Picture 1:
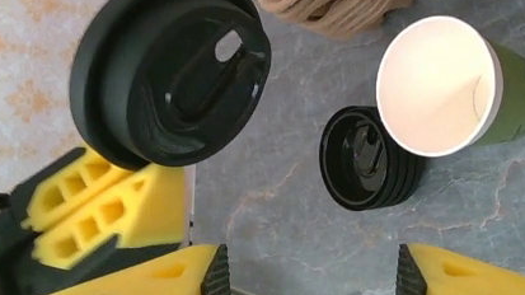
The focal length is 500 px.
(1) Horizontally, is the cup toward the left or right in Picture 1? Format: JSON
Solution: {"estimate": "right"}
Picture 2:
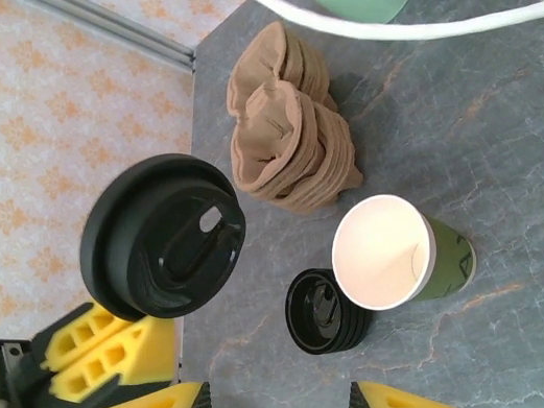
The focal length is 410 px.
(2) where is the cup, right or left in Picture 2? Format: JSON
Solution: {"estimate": "right"}
